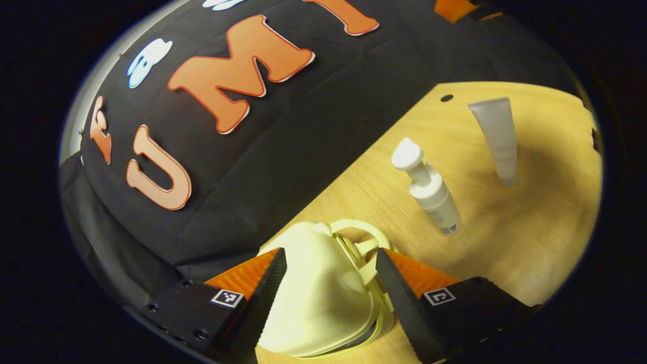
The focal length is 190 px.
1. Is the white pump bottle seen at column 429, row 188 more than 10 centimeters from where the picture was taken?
Yep.
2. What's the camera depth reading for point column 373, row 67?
50.7 centimeters.
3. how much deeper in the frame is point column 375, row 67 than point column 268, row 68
9.2 centimeters.
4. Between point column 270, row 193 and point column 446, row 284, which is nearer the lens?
Point column 446, row 284.
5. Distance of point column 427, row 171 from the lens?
19.4 centimeters.
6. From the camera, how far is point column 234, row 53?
34.9 centimeters.
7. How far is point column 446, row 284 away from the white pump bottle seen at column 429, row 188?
14.9 centimeters.
